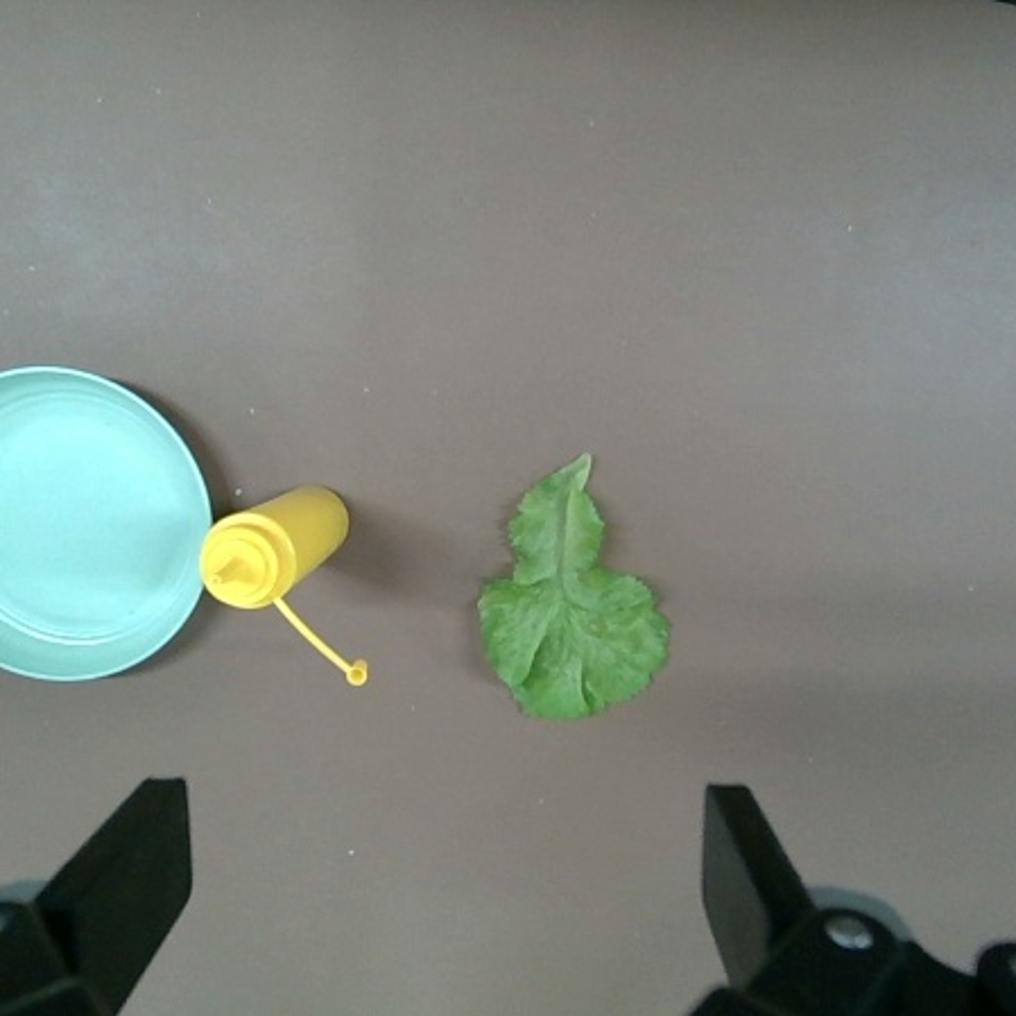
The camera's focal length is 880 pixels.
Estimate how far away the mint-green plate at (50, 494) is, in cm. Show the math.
Actual span ≈ 19.5 cm
Edge pixels: (30, 674), (73, 372)
Apparent span = √((73 - 30)² + (674 - 372)²) = 305 px
Distance from the camera = focal length · actual span / apparent span = 880 · 19.5 / 305 = 56.3 cm
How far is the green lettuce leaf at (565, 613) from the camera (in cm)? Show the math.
Actual span ≈ 14.2 cm
Edge pixels: (517, 511), (609, 705)
Apparent span = √((609 - 517)² + (705 - 511)²) = 215 px
Distance from the camera = focal length · actual span / apparent span = 880 · 14.2 / 215 = 58.1 cm
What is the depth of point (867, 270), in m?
0.540
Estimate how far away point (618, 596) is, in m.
0.556
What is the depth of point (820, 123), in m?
0.530
